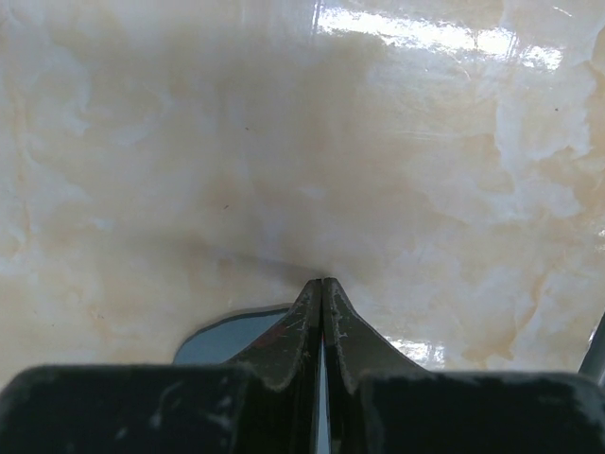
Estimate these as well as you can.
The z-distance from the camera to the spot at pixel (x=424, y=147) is 13.1 centimetres.
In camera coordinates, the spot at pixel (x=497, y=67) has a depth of 12.1 centimetres.
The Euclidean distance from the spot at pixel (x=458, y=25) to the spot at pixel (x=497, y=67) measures 1.8 centimetres.
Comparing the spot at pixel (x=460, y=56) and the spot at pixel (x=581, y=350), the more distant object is the spot at pixel (x=581, y=350).
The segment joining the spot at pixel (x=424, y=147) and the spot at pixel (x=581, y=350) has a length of 10.5 centimetres.
